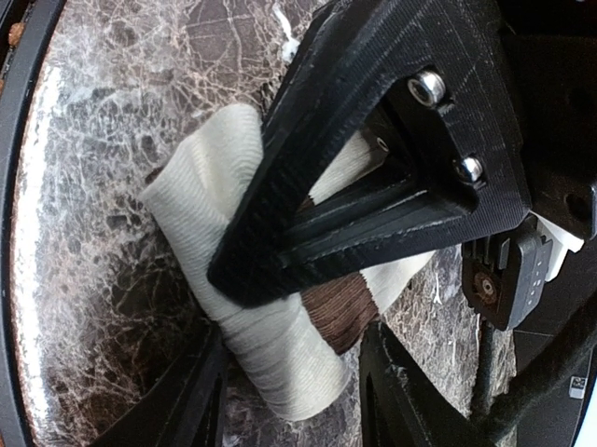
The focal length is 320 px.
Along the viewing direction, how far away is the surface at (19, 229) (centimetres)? Roughly 6.4 centimetres from the viewpoint.
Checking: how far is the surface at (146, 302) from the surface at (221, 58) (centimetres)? Just about 8.1 centimetres.
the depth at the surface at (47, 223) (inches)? The camera is 2.7 inches from the surface at (47, 223).
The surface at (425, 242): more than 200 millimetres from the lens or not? No.
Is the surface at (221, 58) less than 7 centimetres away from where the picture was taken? No.
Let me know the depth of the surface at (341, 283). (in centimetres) Its depth is about 9.5 centimetres.
